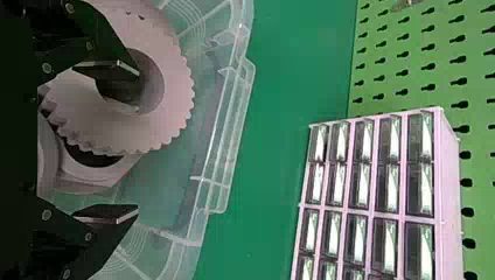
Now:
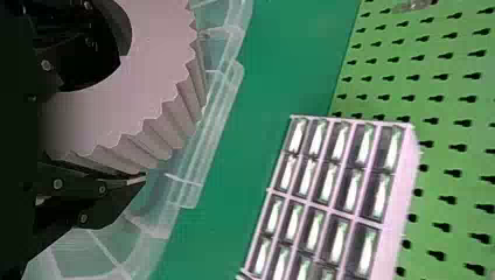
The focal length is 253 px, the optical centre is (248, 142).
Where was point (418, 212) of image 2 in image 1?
[473, 206]
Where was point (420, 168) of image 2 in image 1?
[462, 156]
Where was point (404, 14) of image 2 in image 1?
[403, 11]
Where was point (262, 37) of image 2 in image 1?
[267, 53]
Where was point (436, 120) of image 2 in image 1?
[465, 103]
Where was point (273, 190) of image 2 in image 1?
[305, 204]
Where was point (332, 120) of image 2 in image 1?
[352, 121]
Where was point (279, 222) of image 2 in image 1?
[318, 237]
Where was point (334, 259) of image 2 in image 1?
[388, 267]
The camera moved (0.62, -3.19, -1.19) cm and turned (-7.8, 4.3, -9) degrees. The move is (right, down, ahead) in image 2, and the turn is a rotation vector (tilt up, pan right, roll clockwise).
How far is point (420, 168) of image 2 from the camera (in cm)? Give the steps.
Same point in image 1: (462, 156)
Lens distortion: small
Corrected for the turn = (462, 156) rotated by (7.8, -4.3, 9) degrees = (428, 152)
Shift in y = 152 - 168 = -16 px
Pixels from centre = 152 - 142 = 10 px
Depth = (focal length × move down - pixels from centre × move ahead) / shift = (253 × (-3.19) - 10 × (-1.19)) / (-16) = (-807.07 - (-11.9)) / (-16) = -795.17 / (-16) = 49.7 cm
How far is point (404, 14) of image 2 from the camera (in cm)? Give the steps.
Same point in image 1: (403, 11)
Lens distortion: small
Corrected for the turn = (403, 11) rotated by (7.8, -4.3, 9) degrees = (410, -2)
Shift in y = -2 - 14 = -16 px
Pixels from centre = -2 - 142 = -144 px
Depth = (focal length × move down - pixels from centre × move ahead) / shift = (253 × (-3.19) - (-144) × (-1.19)) / (-16) = (-807.07 - 171.36) / (-16) = -978.43 / (-16) = 61.2 cm
